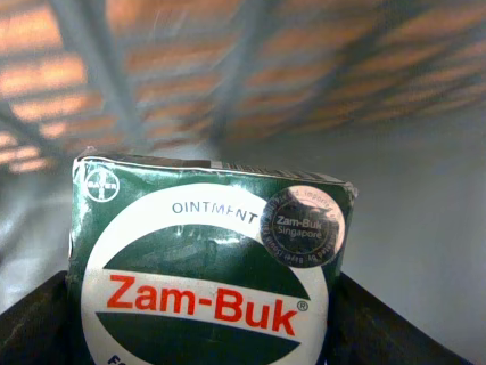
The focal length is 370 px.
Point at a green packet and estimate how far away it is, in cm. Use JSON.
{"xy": [208, 238], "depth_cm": 7.8}
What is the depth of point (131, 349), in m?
0.08
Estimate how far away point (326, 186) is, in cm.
7.8
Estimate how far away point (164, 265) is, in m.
0.08
